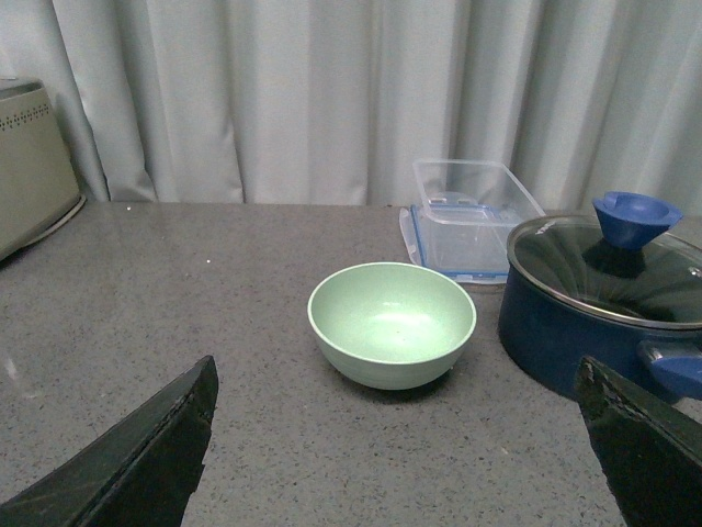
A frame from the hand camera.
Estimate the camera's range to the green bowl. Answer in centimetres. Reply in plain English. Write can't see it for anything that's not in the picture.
About 42.1 cm from the camera.

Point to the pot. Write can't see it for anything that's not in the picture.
column 569, row 318

